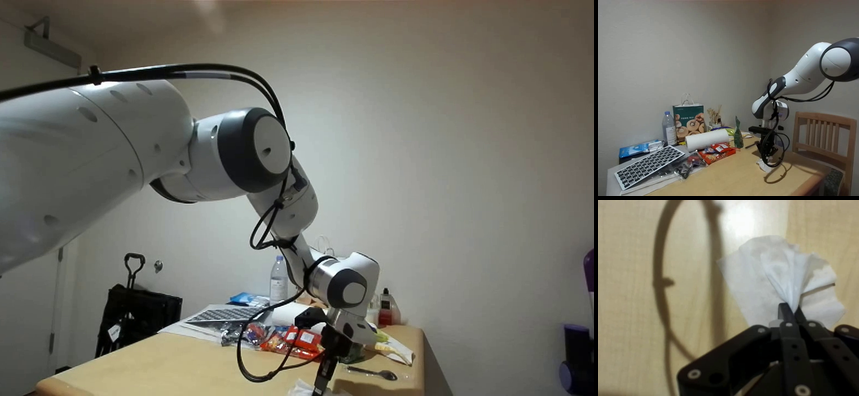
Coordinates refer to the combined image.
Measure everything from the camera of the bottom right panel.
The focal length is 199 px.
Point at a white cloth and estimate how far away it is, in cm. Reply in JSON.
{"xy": [753, 284], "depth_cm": 17.2}
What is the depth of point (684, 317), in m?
0.18
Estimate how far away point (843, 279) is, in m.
0.17
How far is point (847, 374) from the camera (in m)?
0.08
